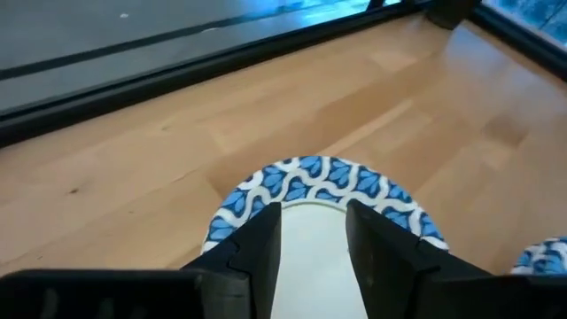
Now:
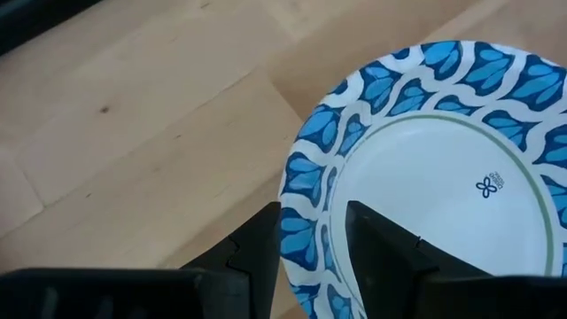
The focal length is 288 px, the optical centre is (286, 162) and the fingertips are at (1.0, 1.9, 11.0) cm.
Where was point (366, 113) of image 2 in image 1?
[266, 196]
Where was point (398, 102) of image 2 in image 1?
[289, 191]
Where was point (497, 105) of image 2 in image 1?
[351, 195]
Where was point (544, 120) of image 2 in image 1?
[377, 204]
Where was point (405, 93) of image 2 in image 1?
[293, 185]
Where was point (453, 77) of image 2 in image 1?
[320, 176]
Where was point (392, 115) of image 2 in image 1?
[287, 200]
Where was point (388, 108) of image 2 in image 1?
[283, 195]
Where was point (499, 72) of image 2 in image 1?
[345, 174]
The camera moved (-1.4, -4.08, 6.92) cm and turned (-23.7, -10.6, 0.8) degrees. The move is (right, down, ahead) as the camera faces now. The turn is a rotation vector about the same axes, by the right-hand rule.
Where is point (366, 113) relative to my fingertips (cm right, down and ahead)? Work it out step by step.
Match in image 1: (266, 196)
Lens distortion: small
With the camera's turn undone = (266, 196) rotated by (23.7, 10.6, -0.8) degrees = (320, 74)
Shift in x = 320 − 366 = -46 px
Pixels from centre = 320 − 286 = 34 px
Depth = (focal length × move right − pixels from centre × move ahead) ÷ shift = (288 × (-1.4) − 34 × 6.92) ÷ (-46) = (-403.2 − 235.28) ÷ (-46) = -638.48 ÷ (-46) = 13.9 cm
Right of the camera = (x − centre x) × depth ÷ focal length = (366 − 286) × 13.9 ÷ 288 = 3.9 cm
Down from the camera = (y − centre y) × depth ÷ focal length = (113 − 162) × 13.9 ÷ 288 = -2.4 cm
From the fingertips = (right, down, depth) − fingertips = (3.9, -2.4, 13.9) − (1.0, 1.9, 11.0) = (2.9, -4.3, 2.9) cm
Between the fingers? no
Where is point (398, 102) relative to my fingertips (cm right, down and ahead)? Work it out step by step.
Match in image 1: (289, 191)
Lens distortion: small
With the camera's turn undone = (289, 191) rotated by (23.7, 10.6, -0.8) degrees = (345, 67)
Shift in x = 345 − 398 = -53 px
Pixels from centre = 345 − 286 = 59 px
Depth = (focal length × move right − pixels from centre × move ahead) ÷ shift = (288 × (-1.4) − 59 × 6.92) ÷ (-53) = (-403.2 − 408.28) ÷ (-53) = -811.48 ÷ (-53) = 15.3 cm
Right of the camera = (x − centre x) × depth ÷ focal length = (398 − 286) × 15.3 ÷ 288 = 6.0 cm
Down from the camera = (y − centre y) × depth ÷ focal length = (102 − 162) × 15.3 ÷ 288 = -3.2 cm
From the fingertips = (right, down, depth) − fingertips = (6.0, -3.2, 15.3) − (1.0, 1.9, 11.0) = (5.0, -5.1, 4.3) cm
Between the fingers? no
